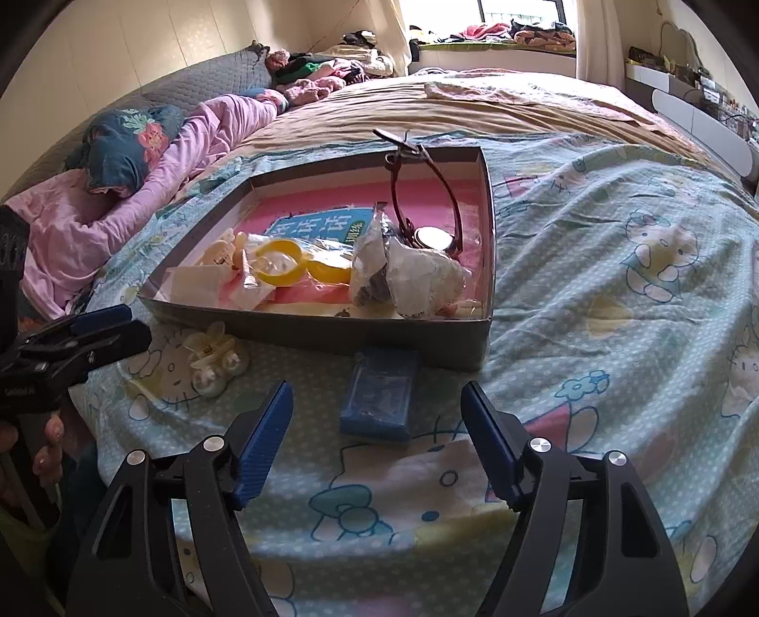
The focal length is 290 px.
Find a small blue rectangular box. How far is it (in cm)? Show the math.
Location: (381, 399)
Edge pixels: (348, 388), (411, 397)
Apparent size = sqrt((411 - 348)^2 + (397 - 388)^2) = 64 px
True size: about 2.8 cm
Distance = focal length * true size / apparent size = 290 * 2.8 / 64 = 12.7 cm
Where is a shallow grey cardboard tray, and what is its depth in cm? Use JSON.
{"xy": [332, 332], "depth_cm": 14.5}
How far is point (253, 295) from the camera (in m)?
0.201
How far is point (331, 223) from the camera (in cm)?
25.9
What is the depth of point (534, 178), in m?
0.244
